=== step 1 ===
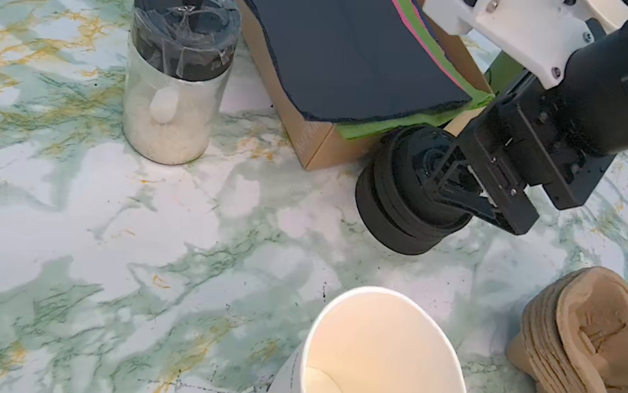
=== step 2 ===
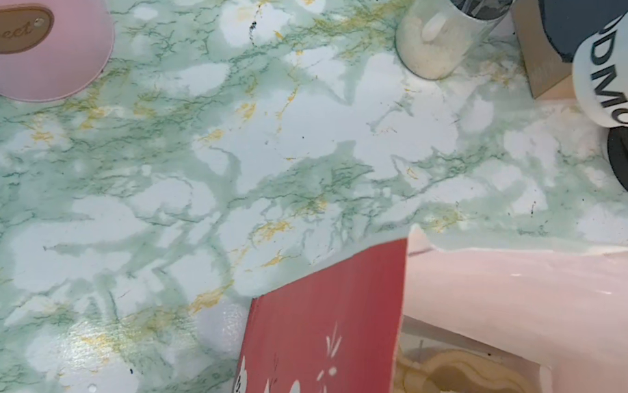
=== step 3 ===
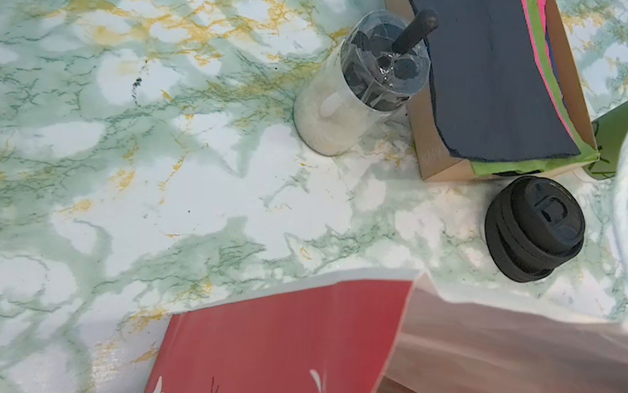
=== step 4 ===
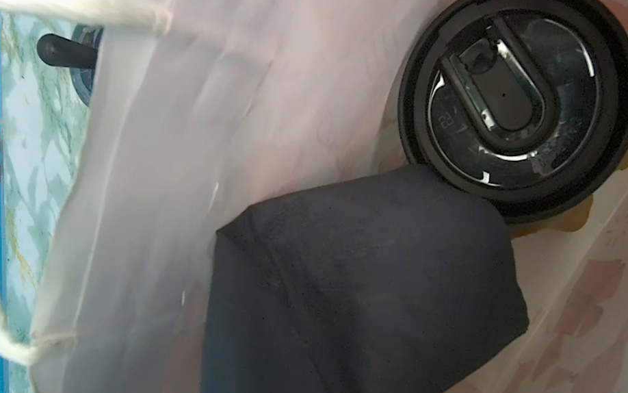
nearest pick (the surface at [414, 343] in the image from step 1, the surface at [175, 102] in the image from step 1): The surface at [414, 343] in the image from step 1.
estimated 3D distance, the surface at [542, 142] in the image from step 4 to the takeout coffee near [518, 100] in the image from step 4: 0.017 m.
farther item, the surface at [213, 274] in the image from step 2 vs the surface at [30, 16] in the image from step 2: The surface at [213, 274] in the image from step 2.
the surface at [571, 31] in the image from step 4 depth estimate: 0.164 m.
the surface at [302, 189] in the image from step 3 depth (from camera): 0.389 m.
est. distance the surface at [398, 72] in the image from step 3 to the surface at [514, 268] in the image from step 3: 0.246 m.
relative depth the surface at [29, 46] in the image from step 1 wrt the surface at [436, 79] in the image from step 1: -0.080 m.
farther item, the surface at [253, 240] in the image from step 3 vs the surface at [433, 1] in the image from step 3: The surface at [433, 1] in the image from step 3.
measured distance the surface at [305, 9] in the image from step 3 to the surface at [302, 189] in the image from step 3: 0.169 m.
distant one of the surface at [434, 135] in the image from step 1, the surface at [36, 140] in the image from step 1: The surface at [434, 135] in the image from step 1.
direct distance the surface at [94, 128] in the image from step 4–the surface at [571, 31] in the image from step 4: 0.160 m.
